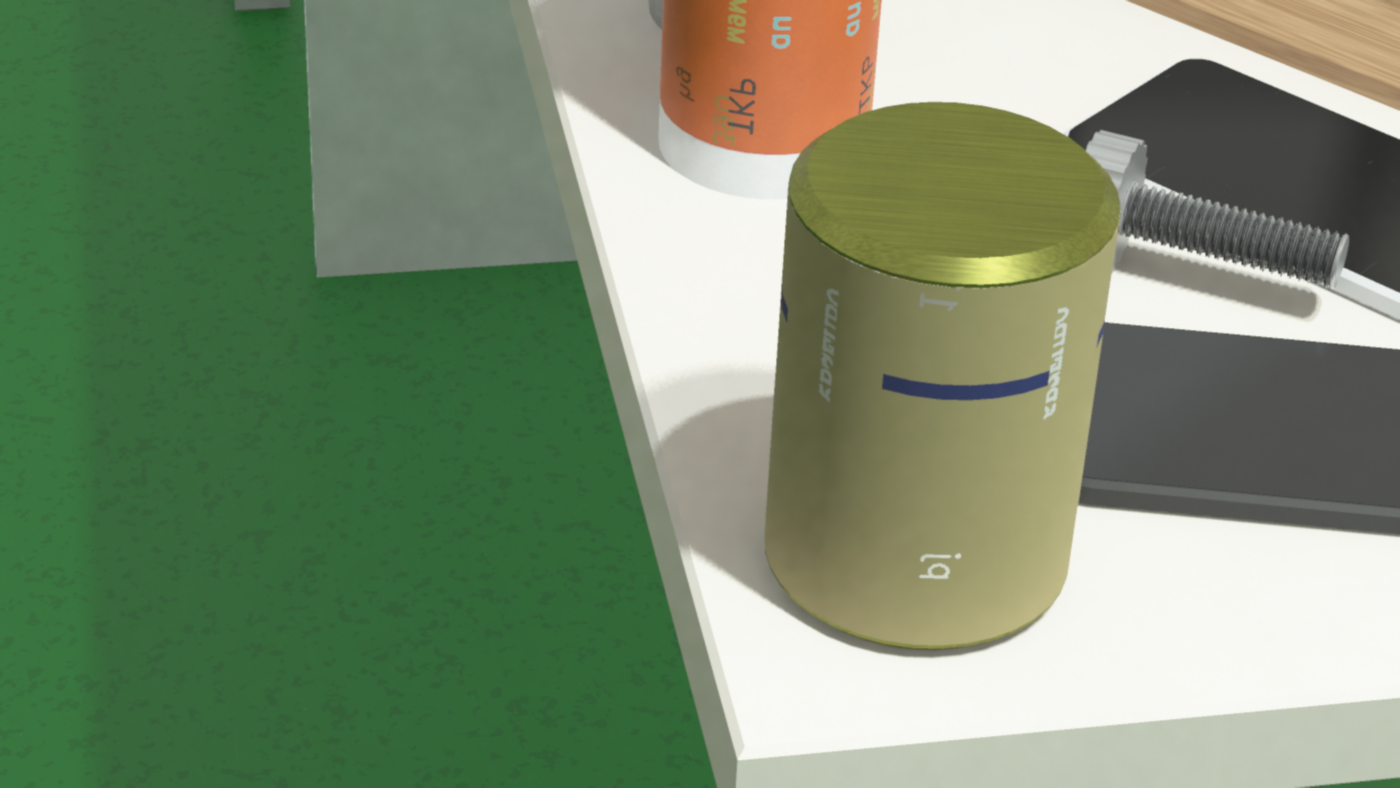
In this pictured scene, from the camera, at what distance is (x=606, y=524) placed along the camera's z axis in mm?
2167

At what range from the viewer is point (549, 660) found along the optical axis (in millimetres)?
2042

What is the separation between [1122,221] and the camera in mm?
814

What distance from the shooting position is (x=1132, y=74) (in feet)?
3.02

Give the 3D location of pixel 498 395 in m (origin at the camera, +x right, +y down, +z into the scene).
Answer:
(-0.156, 0.001, 2.292)

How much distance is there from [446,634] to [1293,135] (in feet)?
4.13

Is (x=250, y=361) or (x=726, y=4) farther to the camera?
(x=250, y=361)

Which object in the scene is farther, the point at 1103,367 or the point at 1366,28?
the point at 1366,28

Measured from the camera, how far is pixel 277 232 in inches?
97.12

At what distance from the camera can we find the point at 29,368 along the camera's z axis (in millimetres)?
2296

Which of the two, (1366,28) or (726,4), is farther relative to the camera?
(1366,28)

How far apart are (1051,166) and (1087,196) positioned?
14 mm

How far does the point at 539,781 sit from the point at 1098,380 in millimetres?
1219

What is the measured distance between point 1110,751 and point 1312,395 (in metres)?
0.14

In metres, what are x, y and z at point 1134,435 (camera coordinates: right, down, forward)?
(0.111, 0.011, 0.752)

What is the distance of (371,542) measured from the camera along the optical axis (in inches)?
84.23

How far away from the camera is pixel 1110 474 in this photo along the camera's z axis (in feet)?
2.42
